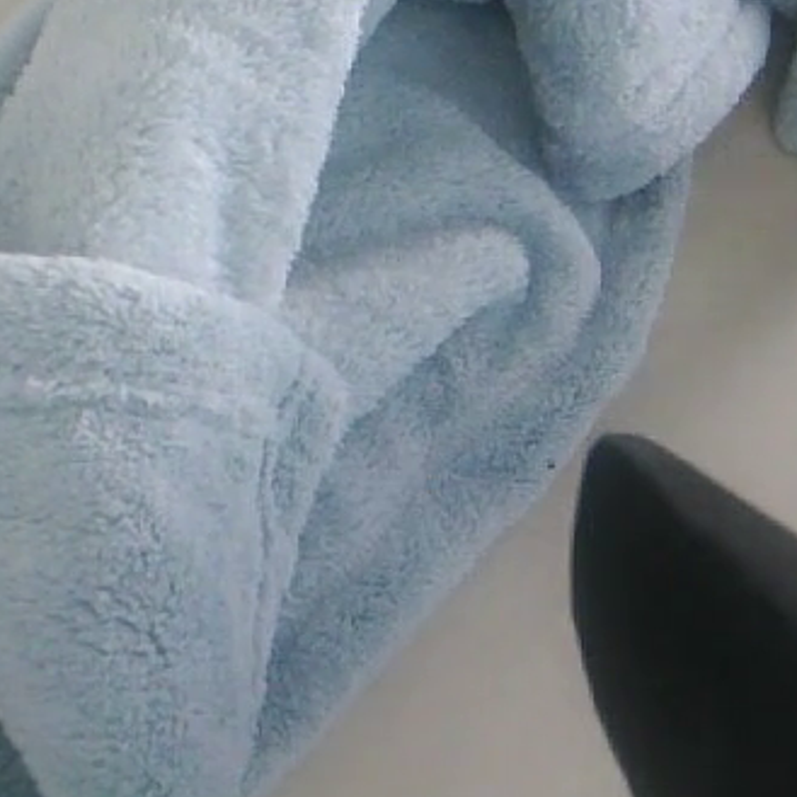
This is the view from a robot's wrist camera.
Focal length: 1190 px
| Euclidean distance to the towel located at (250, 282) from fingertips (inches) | 4.3 |
